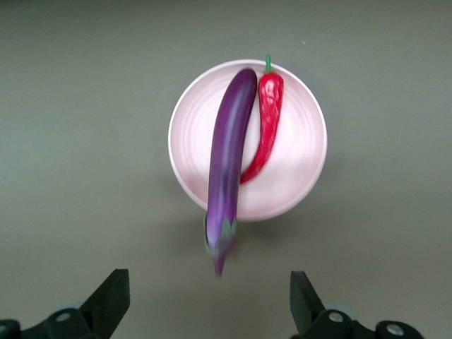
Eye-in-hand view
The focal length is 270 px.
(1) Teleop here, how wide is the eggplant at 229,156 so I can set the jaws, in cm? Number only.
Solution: 3.6
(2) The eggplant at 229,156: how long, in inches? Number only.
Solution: 8.8
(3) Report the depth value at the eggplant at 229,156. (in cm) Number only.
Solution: 31.7
